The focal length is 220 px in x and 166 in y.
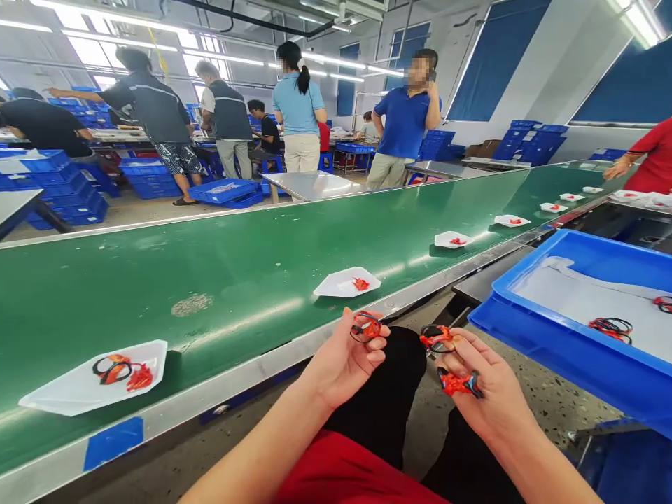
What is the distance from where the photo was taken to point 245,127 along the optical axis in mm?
2735

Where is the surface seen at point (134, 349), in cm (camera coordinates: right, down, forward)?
(-28.1, 18.1, 30.3)

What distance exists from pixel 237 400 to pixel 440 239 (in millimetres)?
629

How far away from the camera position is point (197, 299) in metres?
0.412

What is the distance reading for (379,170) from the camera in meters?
2.107

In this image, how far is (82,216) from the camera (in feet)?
7.446

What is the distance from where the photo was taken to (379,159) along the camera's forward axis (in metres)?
2.023

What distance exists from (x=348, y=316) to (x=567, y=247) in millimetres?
657

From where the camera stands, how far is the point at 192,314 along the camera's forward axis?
381 mm

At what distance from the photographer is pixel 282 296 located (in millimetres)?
423

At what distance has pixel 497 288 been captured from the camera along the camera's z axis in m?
0.321

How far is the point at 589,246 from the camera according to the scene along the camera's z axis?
0.522m

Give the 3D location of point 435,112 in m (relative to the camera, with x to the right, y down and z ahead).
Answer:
(0.726, -1.343, 1.611)

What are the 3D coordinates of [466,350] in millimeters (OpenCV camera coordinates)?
(147, 146, 244)
